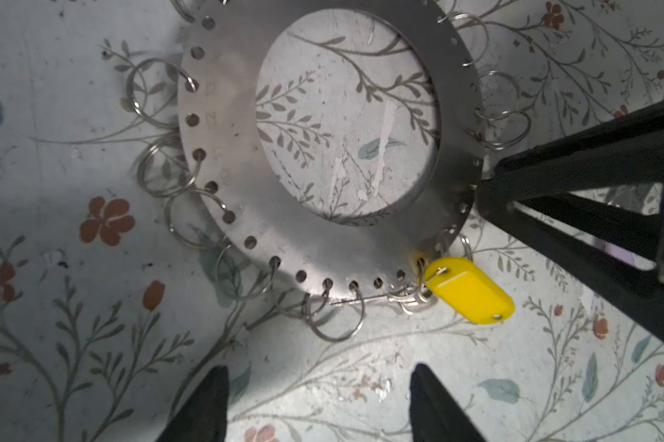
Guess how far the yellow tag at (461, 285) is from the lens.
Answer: 14.2 cm or so.
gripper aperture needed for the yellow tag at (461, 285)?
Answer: 1.9 cm
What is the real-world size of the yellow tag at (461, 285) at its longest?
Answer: It comes to about 4.1 cm.
